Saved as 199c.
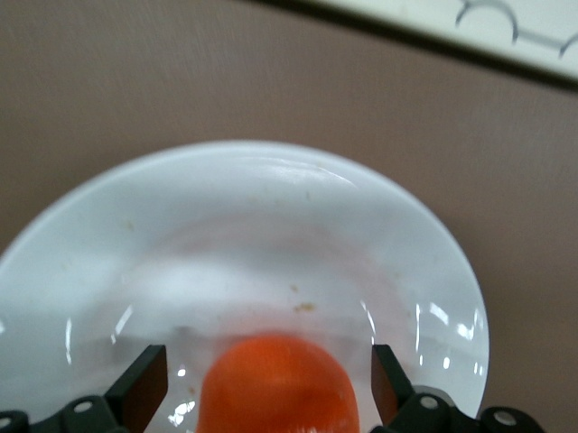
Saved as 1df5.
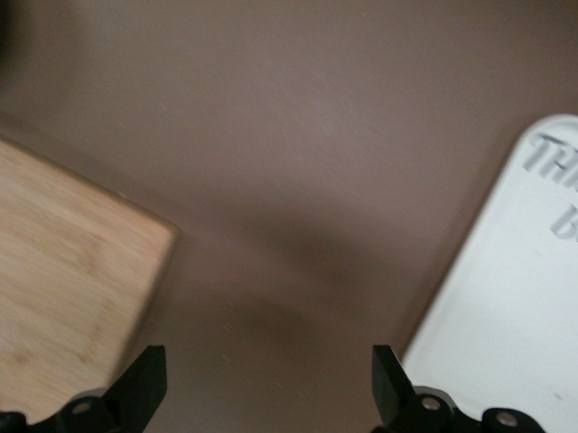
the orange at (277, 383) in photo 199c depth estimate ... 14.5 centimeters.
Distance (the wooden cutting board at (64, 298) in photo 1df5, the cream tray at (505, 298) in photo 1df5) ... 38.8 centimeters.
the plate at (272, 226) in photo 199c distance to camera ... 16.2 centimeters.
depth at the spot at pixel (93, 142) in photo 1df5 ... 30.5 centimeters.
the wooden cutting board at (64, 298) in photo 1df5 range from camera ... 31.2 centimeters.
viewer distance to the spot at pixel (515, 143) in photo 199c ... 17.8 centimeters.
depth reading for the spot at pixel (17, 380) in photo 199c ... 14.8 centimeters.
